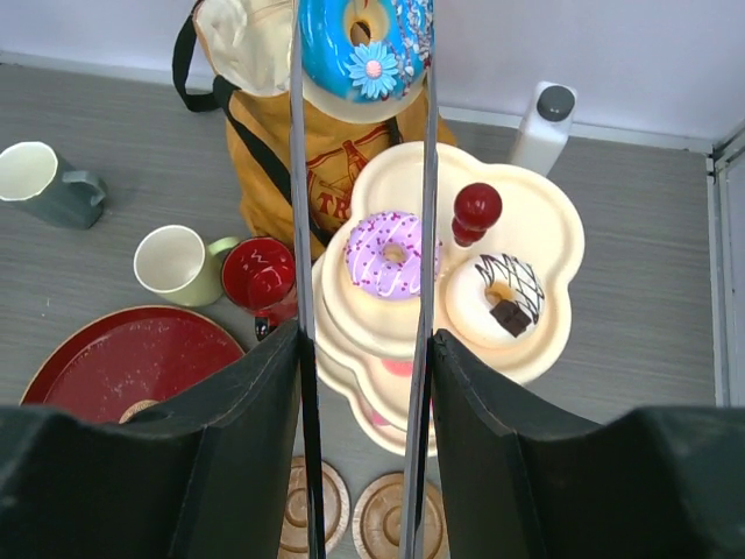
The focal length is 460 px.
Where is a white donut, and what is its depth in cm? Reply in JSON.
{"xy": [503, 274], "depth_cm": 31.3}
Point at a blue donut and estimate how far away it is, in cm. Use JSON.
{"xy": [378, 70], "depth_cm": 17.3}
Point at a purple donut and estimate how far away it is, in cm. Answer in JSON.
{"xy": [384, 245], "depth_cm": 31.9}
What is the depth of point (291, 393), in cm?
12.0
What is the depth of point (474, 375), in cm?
9.9
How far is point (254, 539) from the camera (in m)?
0.09
